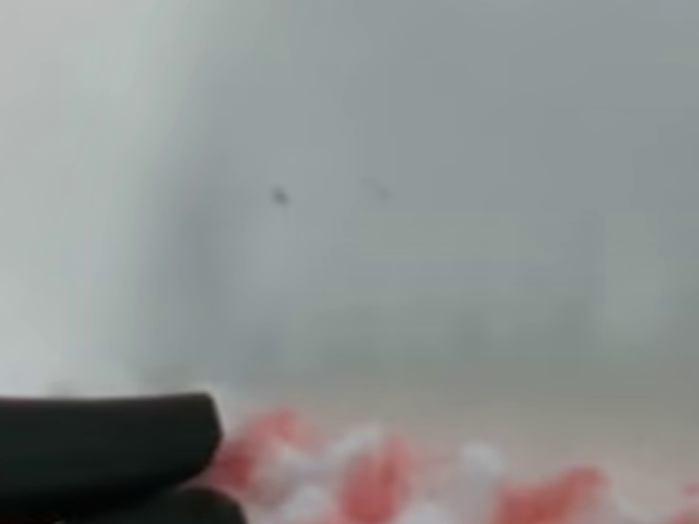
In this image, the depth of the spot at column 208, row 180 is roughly 14.7 cm.
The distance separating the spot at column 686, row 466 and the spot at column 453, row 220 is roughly 3.2 cm.
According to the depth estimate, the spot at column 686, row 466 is 13.1 cm from the camera.
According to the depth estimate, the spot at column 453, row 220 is 13.7 cm from the camera.
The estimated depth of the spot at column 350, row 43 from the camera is 14.1 cm.
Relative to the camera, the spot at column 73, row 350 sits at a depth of 15.4 cm.
